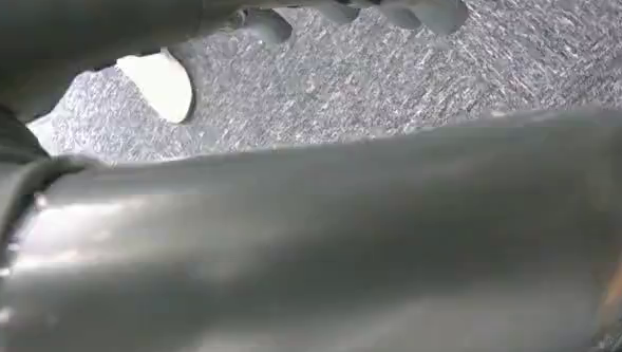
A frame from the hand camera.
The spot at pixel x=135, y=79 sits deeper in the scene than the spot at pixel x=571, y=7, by 21.9 inches.
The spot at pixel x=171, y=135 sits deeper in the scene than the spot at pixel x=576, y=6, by 19.3 inches.
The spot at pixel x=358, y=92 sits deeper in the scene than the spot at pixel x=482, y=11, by 4.7 inches.
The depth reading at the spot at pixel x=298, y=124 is 31.7 inches.
